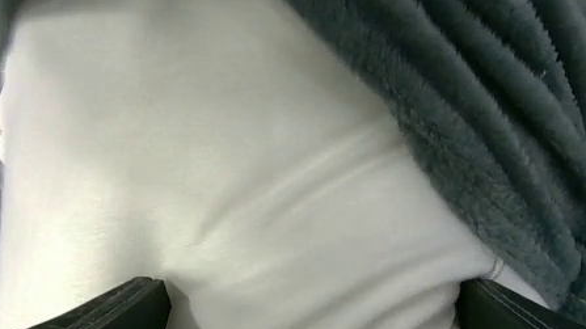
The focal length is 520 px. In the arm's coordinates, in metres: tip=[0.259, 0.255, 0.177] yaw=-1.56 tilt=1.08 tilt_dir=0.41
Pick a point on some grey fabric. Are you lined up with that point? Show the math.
Grey fabric: at (548, 60)
Spot straight below the gripper: (301, 282)
Gap right in the picture ≈ 0.064 m
Gap up in the picture ≈ 0.059 m
Picture right, in the arm's axes = (cos(yaw), sin(yaw)) = (cos(-1.56), sin(-1.56)) = (0.011, -1.000)
Picture up, in the arm's axes = (-sin(yaw), cos(yaw)) = (1.000, 0.011)
Move = gap right × picture right + gap up × picture up = 0.064 × (0.011, -1.000) + 0.059 × (1.000, 0.011) = (0.060, -0.063) m
Goal = tip + move = (0.259, 0.255) + (0.060, -0.063) = (0.319, 0.192) m
Length of the move = √(0.060² + (-0.063)²) = 0.087 m
Lined up (within 0.02 m)? 0.087 ≥ 0.02, so no
